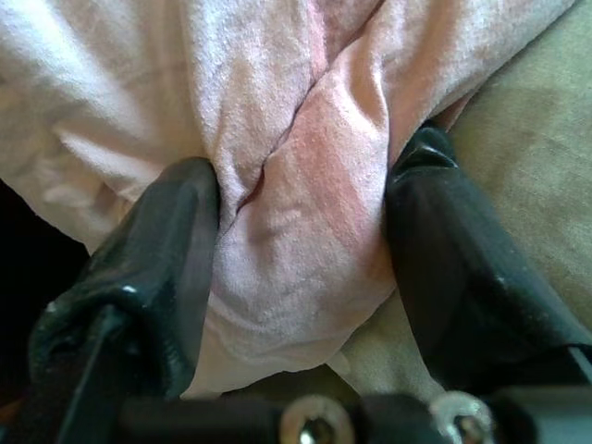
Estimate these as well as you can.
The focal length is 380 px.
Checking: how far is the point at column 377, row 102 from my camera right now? Its depth is about 7.6 cm.
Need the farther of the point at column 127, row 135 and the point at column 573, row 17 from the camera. The point at column 127, row 135, by depth.
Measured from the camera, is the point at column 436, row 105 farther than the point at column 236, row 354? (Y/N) N
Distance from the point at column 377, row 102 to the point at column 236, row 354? They're about 7.6 cm apart.
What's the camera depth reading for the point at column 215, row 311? 9.4 cm from the camera.
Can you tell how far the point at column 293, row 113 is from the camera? Roughly 8.5 cm.
